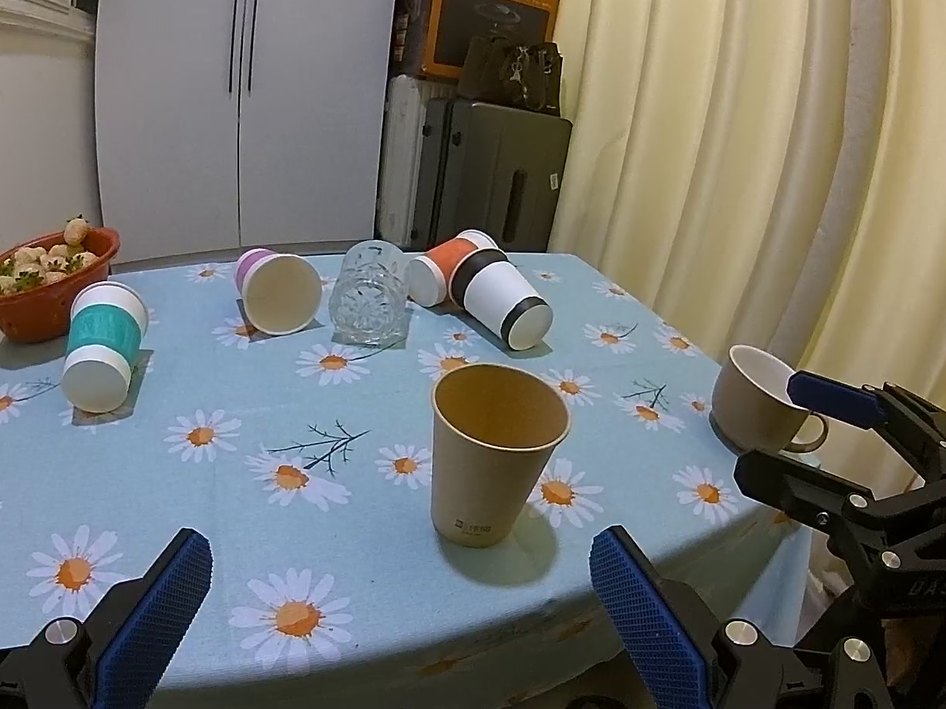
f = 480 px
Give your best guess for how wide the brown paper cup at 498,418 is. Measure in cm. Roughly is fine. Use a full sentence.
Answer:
The brown paper cup at 498,418 is approximately 6 centimetres in width.
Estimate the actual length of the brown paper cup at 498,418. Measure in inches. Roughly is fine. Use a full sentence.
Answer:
Tip to tip, the brown paper cup at 498,418 measures about 4 inches.
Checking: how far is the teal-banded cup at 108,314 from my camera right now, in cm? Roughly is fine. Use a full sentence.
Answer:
Along the camera's viewing axis, the teal-banded cup at 108,314 is 32 centimetres out.
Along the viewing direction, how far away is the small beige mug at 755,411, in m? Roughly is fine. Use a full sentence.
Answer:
Looking through the camera, the small beige mug at 755,411 is about 0.32 metres away.
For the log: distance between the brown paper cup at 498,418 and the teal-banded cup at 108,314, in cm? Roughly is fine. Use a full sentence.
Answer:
Between the brown paper cup at 498,418 and the teal-banded cup at 108,314, the distance is 30 centimetres.
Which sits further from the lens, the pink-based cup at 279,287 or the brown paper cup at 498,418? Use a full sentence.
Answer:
Measured from the camera, the farther of the brown paper cup at 498,418 and the pink-based cup at 279,287 is the pink-based cup.
